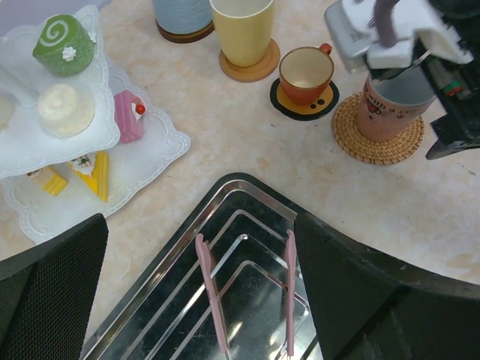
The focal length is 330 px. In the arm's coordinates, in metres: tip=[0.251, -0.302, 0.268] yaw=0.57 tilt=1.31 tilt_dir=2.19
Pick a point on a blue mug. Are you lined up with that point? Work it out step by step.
Blue mug: at (182, 15)
Where the gripper would land if lowered vertically: (240, 287)
Offset right in the picture ≈ -0.063 m
Offset up in the picture ≈ 0.389 m
Picture right, in the arm's axes = (cos(yaw), sin(yaw)) = (cos(0.57), sin(0.57)) = (0.842, 0.540)
Picture up, in the arm's axes = (-sin(yaw), cos(yaw)) = (-0.540, 0.842)
Move = offset right * picture right + offset up * picture up = -0.063 * (0.842, 0.540) + 0.389 * (-0.540, 0.842) = (-0.263, 0.294) m
Goal = tip + move = (0.251, -0.302) + (-0.263, 0.294) = (-0.012, -0.008) m
Distance to move = sqrt((-0.263)^2 + 0.294^2) = 0.394 m
Lined up (within 0.02 m)? 0.394 >= 0.02, so no
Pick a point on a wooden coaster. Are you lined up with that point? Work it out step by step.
Wooden coaster: at (385, 153)
Where the gripper would land if lowered vertically: (240, 287)
Offset right in the picture ≈ 0.186 m
Offset up in the picture ≈ 0.151 m
Picture right, in the arm's axes = (cos(yaw), sin(yaw)) = (cos(0.57), sin(0.57)) = (0.842, 0.540)
Picture up, in the arm's axes = (-sin(yaw), cos(yaw)) = (-0.540, 0.842)
Move = offset right * picture right + offset up * picture up = 0.186 * (0.842, 0.540) + 0.151 * (-0.540, 0.842) = (0.075, 0.228) m
Goal = tip + move = (0.251, -0.302) + (0.075, 0.228) = (0.326, -0.074) m
Distance to move = sqrt(0.075^2 + 0.228^2) = 0.240 m
Lined up (within 0.02 m)? 0.240 >= 0.02, so no
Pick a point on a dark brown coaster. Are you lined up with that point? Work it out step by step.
Dark brown coaster: at (189, 37)
Where the gripper would land if lowered vertically: (240, 287)
Offset right in the picture ≈ -0.061 m
Offset up in the picture ≈ 0.380 m
Picture right, in the arm's axes = (cos(yaw), sin(yaw)) = (cos(0.57), sin(0.57)) = (0.842, 0.540)
Picture up, in the arm's axes = (-sin(yaw), cos(yaw)) = (-0.540, 0.842)
Move = offset right * picture right + offset up * picture up = -0.061 * (0.842, 0.540) + 0.380 * (-0.540, 0.842) = (-0.257, 0.287) m
Goal = tip + move = (0.251, -0.302) + (-0.257, 0.287) = (-0.006, -0.015) m
Distance to move = sqrt((-0.257)^2 + 0.287^2) = 0.385 m
Lined up (within 0.02 m)? 0.385 >= 0.02, so no
